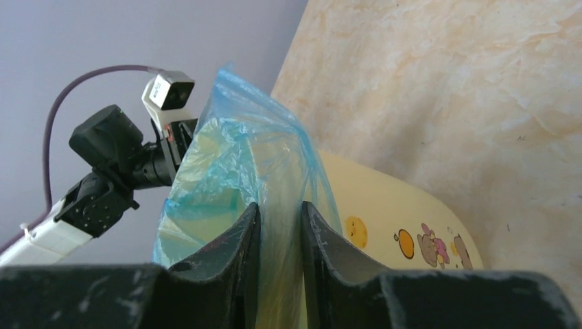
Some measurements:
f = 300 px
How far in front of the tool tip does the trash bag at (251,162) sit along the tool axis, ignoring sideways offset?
1.6 cm.
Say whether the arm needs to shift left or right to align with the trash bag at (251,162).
Left.
